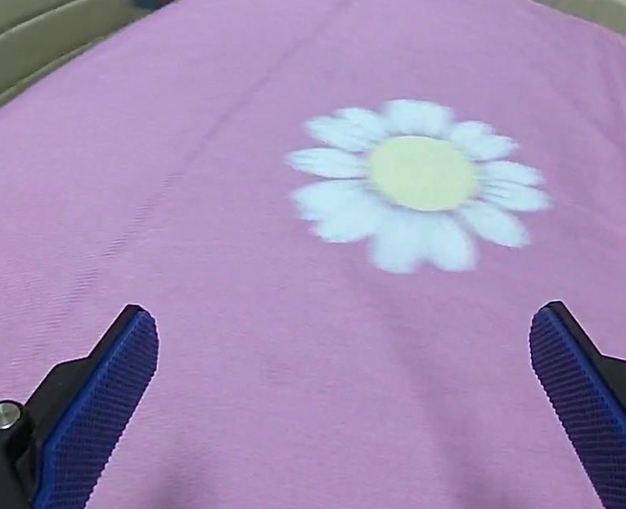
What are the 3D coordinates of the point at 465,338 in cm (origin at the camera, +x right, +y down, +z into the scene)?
(6.1, 3.5, 19.8)

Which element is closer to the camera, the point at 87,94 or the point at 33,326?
the point at 33,326

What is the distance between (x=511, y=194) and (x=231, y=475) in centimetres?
19.9

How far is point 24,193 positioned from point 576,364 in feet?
0.815

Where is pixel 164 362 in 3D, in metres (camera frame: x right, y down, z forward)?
(-0.055, 0.041, 0.180)

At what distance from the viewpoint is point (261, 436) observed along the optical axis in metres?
0.166

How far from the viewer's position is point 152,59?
0.322 metres

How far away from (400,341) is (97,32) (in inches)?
23.01

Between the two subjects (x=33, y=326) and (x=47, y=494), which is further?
(x=33, y=326)

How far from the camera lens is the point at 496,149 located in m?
0.284

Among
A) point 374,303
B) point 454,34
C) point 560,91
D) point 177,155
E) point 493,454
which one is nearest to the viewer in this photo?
point 493,454

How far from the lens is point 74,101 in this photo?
282 mm

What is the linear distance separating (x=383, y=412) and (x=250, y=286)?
0.241ft

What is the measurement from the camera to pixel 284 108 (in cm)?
29.2

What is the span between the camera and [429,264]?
22.2 centimetres

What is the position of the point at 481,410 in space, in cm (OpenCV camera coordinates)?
(6.2, 6.0, 17.7)

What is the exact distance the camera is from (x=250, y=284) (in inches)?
8.19

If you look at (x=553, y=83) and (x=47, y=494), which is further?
(x=553, y=83)

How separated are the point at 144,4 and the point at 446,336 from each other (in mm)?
2312

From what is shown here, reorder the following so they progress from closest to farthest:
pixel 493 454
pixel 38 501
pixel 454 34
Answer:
pixel 38 501 → pixel 493 454 → pixel 454 34

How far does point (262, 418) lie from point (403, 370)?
56mm

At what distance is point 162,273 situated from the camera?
20.6 centimetres

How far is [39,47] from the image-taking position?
1.654 feet
